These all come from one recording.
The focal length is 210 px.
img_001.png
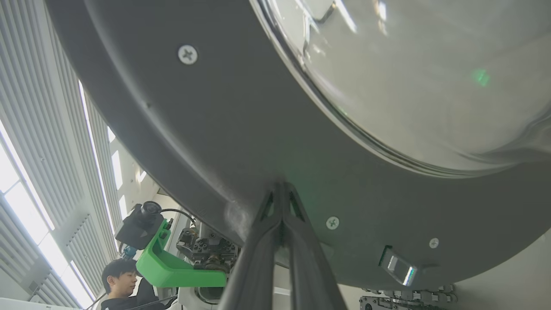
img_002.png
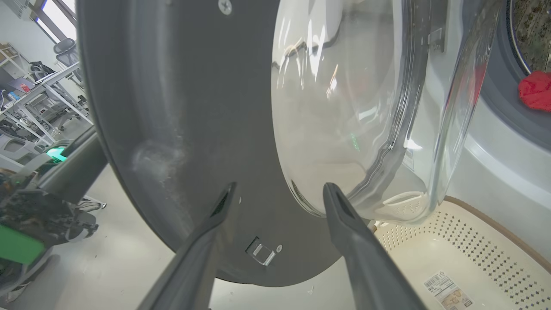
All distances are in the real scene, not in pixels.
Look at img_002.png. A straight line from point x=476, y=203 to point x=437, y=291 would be 20.5 cm long.
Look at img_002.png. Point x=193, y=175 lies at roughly 11.2 cm from the camera.
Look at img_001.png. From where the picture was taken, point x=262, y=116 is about 10.2 cm away.
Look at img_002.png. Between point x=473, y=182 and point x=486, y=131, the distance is 11.0 cm.
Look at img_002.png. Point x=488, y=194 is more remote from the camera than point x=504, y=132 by 5.8 cm.
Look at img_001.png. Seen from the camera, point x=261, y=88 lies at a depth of 10.1 cm.
